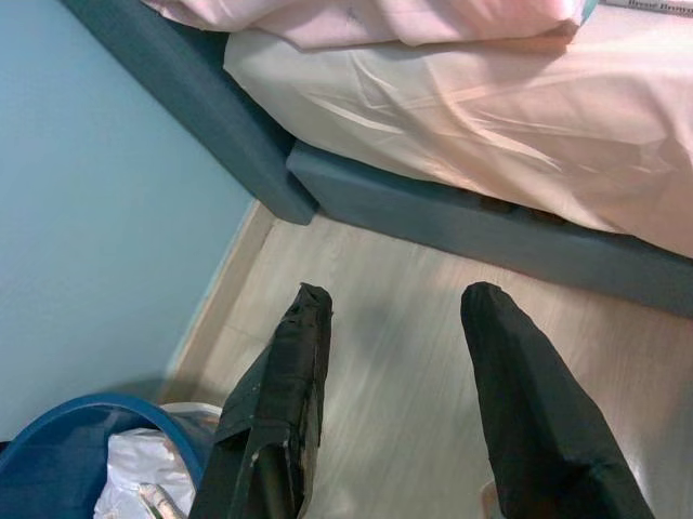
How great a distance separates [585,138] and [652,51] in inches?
2.67

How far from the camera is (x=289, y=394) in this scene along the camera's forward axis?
7.0cm

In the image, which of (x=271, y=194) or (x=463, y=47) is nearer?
(x=463, y=47)

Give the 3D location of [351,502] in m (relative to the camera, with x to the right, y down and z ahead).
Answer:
(0.003, 0.351, 0.630)

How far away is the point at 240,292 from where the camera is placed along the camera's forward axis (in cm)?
77.6

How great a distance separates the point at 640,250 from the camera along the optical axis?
0.425m

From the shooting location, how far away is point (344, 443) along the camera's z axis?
0.657m

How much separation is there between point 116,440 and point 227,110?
0.424 metres

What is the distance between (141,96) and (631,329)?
2.233 feet

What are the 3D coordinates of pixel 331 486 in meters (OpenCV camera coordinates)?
(-0.026, 0.336, 0.646)

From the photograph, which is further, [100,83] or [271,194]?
[271,194]

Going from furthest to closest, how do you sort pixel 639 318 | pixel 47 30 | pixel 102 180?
1. pixel 639 318
2. pixel 102 180
3. pixel 47 30

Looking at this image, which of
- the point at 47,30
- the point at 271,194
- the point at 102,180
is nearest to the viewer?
the point at 47,30

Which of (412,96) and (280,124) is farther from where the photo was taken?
(280,124)

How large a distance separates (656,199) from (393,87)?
22.4cm

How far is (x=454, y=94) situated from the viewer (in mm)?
333

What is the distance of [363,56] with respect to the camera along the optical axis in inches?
13.84

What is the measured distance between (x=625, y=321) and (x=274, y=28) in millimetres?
564

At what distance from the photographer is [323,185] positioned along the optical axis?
622 millimetres

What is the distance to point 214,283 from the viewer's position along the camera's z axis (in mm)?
717

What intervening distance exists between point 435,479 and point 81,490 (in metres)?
0.454

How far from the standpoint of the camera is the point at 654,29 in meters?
0.262

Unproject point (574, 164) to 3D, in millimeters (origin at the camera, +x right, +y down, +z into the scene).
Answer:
(176, -73, 344)
